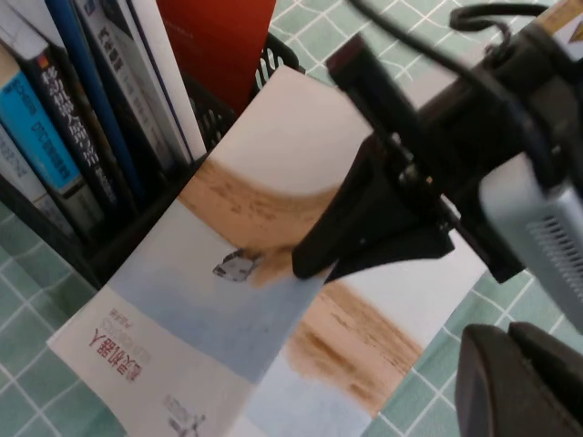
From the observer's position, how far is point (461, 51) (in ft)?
2.066

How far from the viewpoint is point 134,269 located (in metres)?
0.407

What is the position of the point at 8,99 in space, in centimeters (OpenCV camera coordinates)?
(-15.0, -6.6, 29.4)

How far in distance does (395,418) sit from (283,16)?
441 mm

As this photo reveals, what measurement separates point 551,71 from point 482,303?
0.341 metres

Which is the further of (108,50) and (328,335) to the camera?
(328,335)

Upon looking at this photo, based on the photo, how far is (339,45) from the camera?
62.1 centimetres

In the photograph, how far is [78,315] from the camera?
15.78 inches

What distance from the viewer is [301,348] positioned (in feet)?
1.389

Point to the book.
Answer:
(291,127)

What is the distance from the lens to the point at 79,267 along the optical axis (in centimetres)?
44.8

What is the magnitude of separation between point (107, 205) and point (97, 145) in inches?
3.08

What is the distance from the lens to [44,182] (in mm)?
382

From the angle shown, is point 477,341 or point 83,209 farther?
point 83,209

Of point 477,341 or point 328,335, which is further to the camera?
point 328,335

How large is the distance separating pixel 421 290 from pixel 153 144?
244 millimetres

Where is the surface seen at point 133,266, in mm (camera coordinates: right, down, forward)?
(-117, 30, 407)

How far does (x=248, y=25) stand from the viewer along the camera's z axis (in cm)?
46.5
